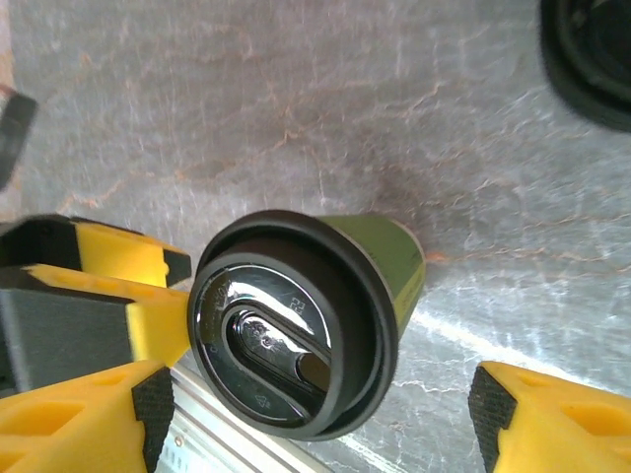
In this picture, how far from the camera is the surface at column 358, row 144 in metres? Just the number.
0.241
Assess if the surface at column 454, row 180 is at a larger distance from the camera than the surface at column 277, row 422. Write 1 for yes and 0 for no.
1
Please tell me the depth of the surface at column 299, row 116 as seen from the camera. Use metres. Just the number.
0.262
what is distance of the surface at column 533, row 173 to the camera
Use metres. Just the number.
0.192
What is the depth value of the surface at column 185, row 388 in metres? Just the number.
0.385
